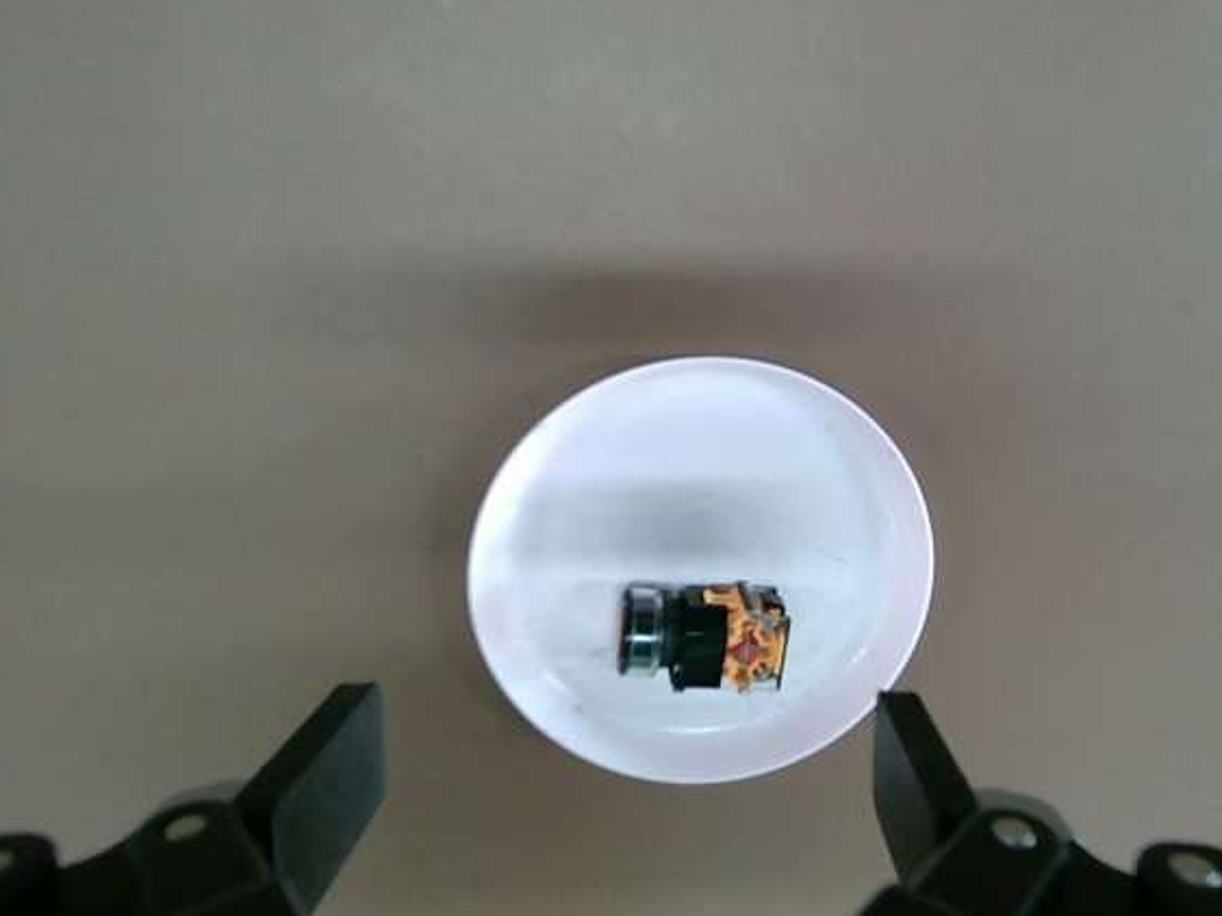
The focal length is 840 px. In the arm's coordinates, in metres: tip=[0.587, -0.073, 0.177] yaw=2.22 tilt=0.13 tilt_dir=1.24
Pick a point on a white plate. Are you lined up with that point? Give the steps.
White plate: at (682, 472)
Going straight down, the gripper lands at: (626, 457)
Gap right in the image ≈ 0.022 m
Gap up in the image ≈ -0.007 m
Image right, in the arm's axes = (cos(yaw), sin(yaw)) = (cos(2.22), sin(2.22)) = (-0.605, 0.797)
Image up, in the arm's axes = (-sin(yaw), cos(yaw)) = (-0.797, -0.605)
Move = gap right * image right + gap up * image up = 0.022 * (-0.605, 0.797) + (-0.007) * (-0.797, -0.605) = (-0.008, 0.022) m
Goal = tip + move = (0.587, -0.073) + (-0.008, 0.022) = (0.579, -0.051) m
Length of the move = sqrt((-0.008)^2 + 0.022^2) = 0.023 m
Lined up (within 0.02 m)? 0.023 >= 0.02, so no
